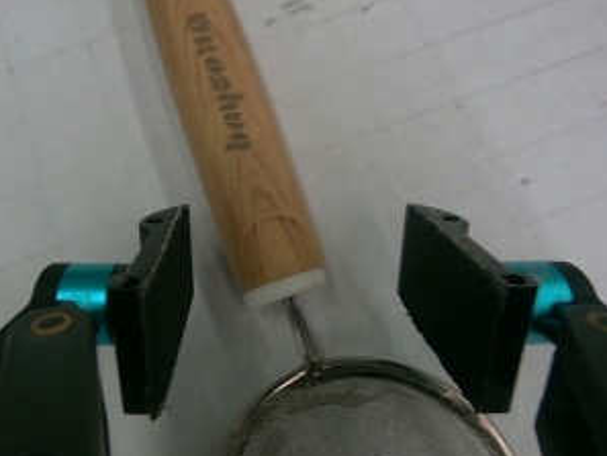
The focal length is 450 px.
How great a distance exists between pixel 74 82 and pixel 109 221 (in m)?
0.045

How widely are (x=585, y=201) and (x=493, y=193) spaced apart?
0.025 metres

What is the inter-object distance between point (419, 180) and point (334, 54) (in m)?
0.046

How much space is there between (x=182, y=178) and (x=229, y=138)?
0.079ft

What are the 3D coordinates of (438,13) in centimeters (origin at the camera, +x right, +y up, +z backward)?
(4.1, 6.6, -14.1)

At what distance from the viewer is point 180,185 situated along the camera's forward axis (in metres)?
0.119

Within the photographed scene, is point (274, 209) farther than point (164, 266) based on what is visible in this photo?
Yes

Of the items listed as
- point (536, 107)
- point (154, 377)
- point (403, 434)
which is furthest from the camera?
point (536, 107)

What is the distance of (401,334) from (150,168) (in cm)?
8.0

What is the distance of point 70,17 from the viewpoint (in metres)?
0.129

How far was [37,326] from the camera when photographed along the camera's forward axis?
0.197 feet

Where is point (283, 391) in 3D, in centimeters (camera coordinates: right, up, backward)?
(-0.5, -3.8, -10.5)

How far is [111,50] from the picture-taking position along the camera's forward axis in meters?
0.127

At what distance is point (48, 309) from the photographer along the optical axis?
64mm

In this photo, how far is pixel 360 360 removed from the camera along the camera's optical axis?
109 mm

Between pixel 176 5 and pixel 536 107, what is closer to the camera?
pixel 176 5

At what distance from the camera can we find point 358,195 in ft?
0.405

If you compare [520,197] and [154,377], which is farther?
[520,197]

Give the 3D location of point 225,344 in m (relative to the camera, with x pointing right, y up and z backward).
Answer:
(-0.020, -0.029, -0.110)

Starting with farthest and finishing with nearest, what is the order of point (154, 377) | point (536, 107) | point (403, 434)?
1. point (536, 107)
2. point (403, 434)
3. point (154, 377)

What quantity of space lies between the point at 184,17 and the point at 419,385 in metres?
0.101

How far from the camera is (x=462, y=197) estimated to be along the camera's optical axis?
0.126 metres

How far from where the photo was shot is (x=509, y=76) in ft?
0.450
